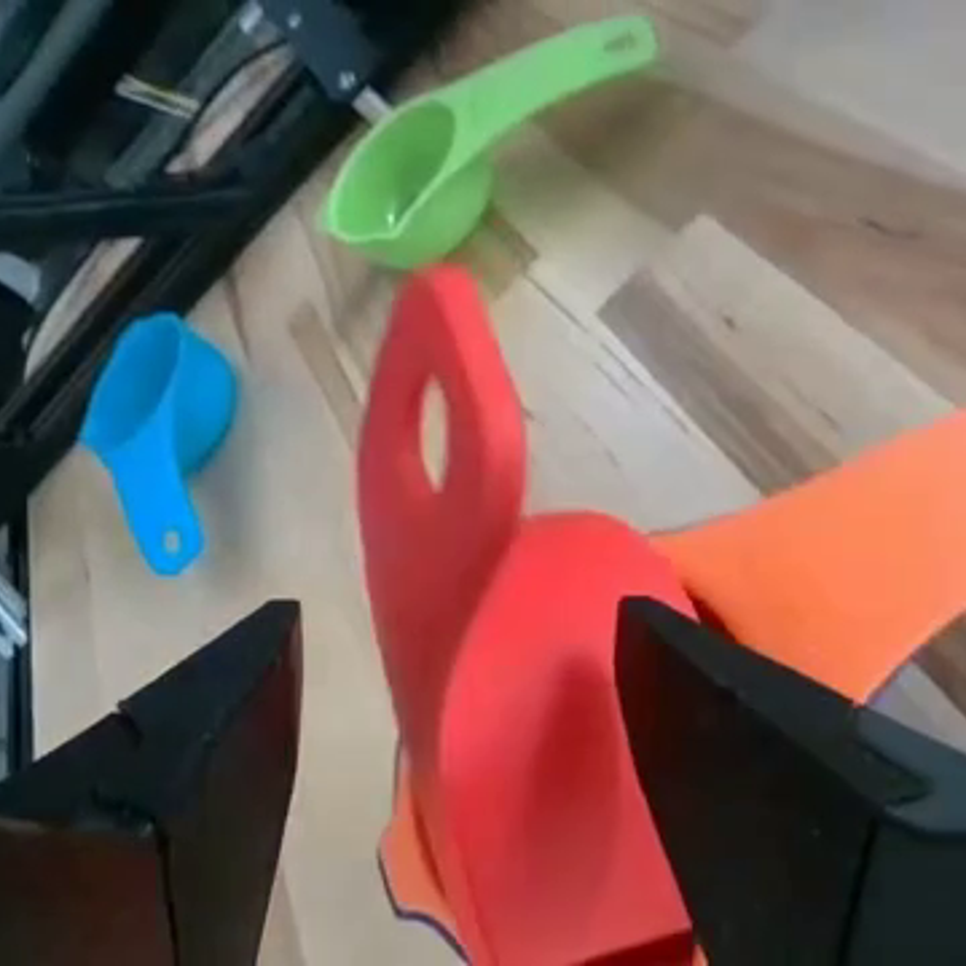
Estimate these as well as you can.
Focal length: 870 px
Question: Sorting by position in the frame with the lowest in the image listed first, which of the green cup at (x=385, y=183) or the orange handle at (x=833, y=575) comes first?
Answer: The orange handle

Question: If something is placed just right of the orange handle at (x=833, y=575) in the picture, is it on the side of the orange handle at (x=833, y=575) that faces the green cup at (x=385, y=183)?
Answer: No

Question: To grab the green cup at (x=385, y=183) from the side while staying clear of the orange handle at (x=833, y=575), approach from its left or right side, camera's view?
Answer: Left

